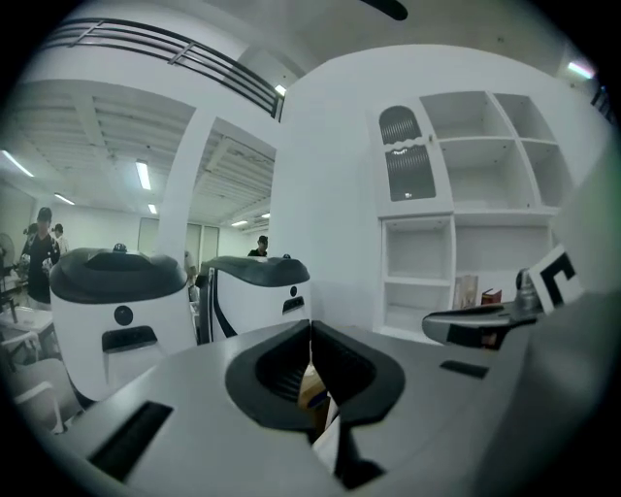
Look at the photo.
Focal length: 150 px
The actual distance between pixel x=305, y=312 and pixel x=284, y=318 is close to 0.167 meters.
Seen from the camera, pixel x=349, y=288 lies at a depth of 0.936 meters.
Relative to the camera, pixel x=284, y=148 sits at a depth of 1.528 meters.
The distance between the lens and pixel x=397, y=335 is 0.534 meters.
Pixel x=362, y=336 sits 0.079 meters from the camera.
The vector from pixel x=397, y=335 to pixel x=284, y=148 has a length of 1.983 meters.
